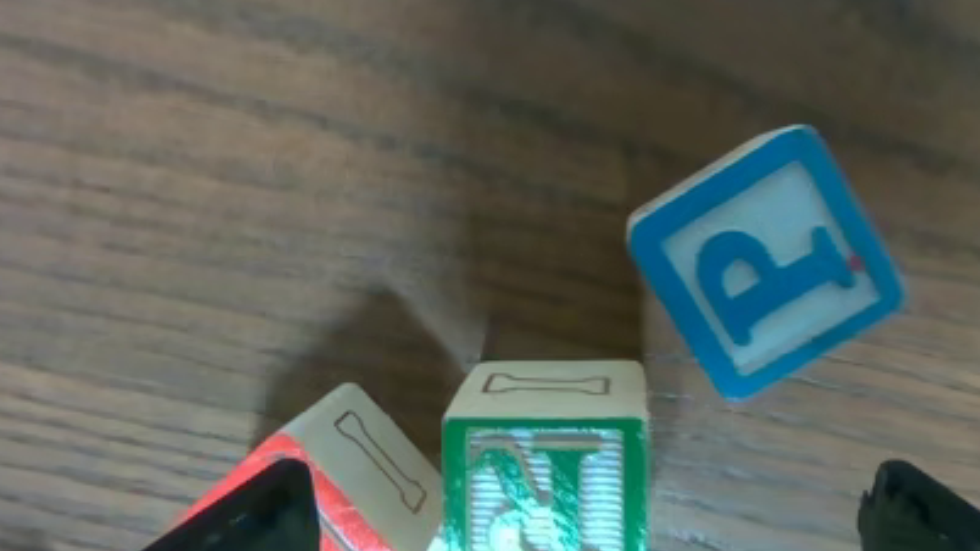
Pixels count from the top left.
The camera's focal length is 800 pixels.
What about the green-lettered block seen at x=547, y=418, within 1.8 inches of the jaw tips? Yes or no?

Yes.

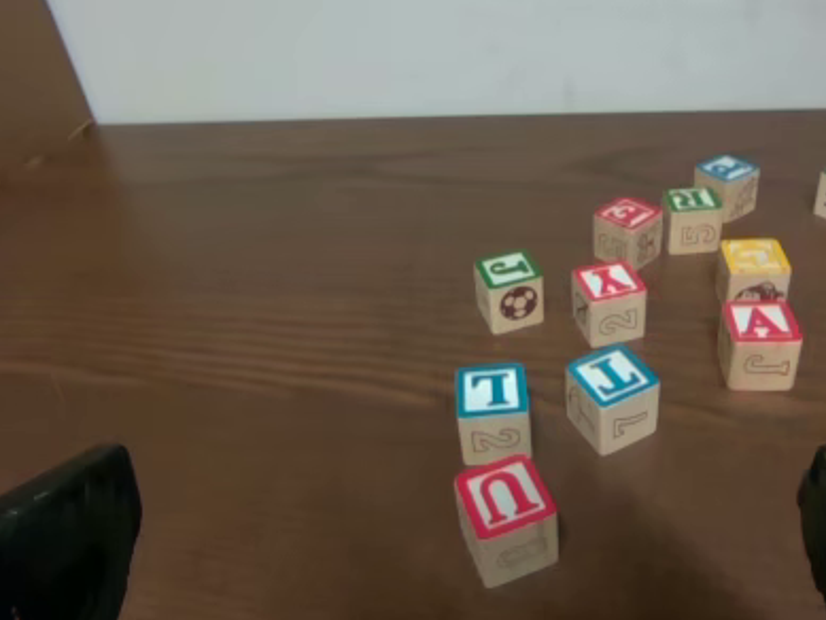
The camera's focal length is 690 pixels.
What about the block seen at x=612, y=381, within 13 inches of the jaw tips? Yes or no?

Yes.

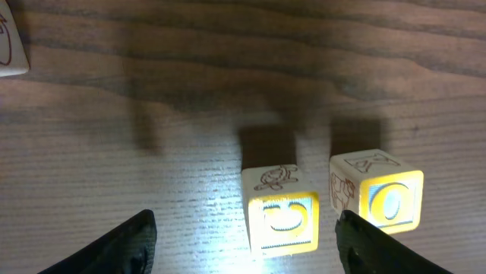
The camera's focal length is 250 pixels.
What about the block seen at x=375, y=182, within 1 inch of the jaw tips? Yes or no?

No.

